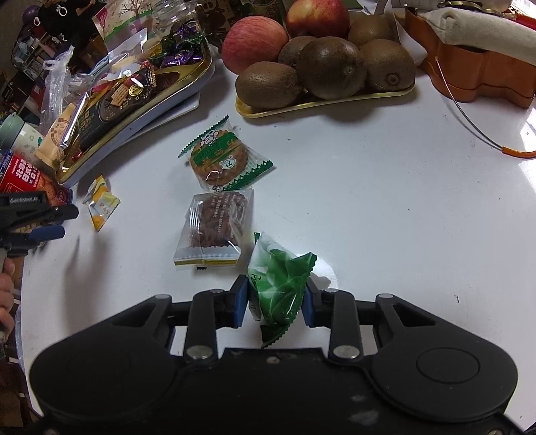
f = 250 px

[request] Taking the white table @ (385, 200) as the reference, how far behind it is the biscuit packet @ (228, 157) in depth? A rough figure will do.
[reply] About 0.03 m.
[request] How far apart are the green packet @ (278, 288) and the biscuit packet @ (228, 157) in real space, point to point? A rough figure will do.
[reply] About 0.13 m.
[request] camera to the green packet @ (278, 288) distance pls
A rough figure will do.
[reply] About 0.13 m.
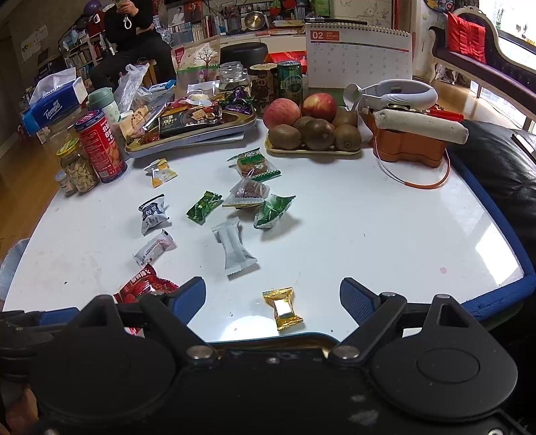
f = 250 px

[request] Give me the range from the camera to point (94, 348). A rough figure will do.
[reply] About 0.05 m.
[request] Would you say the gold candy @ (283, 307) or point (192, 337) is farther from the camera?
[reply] The gold candy @ (283, 307).
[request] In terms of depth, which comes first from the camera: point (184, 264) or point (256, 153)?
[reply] Point (184, 264).
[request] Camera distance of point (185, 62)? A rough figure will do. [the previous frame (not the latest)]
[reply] About 0.25 m.
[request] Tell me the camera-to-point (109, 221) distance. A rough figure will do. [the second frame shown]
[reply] About 0.39 m.
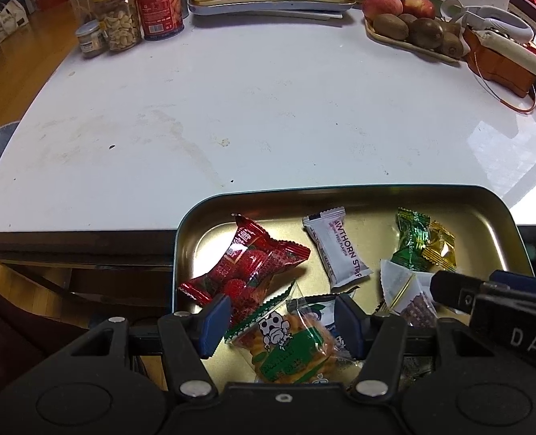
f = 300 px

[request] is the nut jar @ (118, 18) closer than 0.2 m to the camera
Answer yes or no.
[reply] No.
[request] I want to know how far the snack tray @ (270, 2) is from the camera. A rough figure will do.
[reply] About 0.42 m.
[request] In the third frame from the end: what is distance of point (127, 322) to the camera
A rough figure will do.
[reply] About 0.07 m.
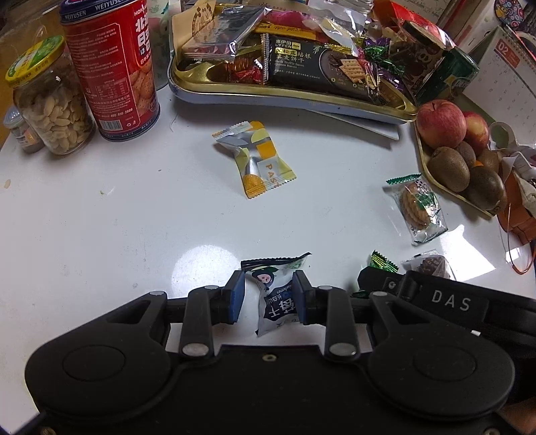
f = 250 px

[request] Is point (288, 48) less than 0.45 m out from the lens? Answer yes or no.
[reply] Yes.
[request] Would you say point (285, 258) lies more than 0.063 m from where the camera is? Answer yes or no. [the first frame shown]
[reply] Yes.
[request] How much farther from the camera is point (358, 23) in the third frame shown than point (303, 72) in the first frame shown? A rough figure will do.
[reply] 0.28 m.
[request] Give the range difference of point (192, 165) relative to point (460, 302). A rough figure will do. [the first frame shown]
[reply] About 0.09 m.
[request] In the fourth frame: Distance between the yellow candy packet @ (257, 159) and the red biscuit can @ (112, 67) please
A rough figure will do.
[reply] About 0.15 m.
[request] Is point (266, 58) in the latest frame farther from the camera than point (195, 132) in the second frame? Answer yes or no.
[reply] No.
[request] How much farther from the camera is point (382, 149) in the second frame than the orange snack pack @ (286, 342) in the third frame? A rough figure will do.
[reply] 0.26 m.
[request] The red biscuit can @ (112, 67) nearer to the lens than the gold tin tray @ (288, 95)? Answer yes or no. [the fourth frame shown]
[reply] Yes.
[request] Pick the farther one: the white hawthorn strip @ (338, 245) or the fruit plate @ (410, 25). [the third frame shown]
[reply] The fruit plate.
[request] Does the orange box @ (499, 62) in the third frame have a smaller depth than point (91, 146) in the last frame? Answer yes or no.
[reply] No.
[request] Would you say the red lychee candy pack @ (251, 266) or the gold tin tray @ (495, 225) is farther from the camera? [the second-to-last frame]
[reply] The gold tin tray.
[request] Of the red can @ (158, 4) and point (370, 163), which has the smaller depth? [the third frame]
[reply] Point (370, 163).
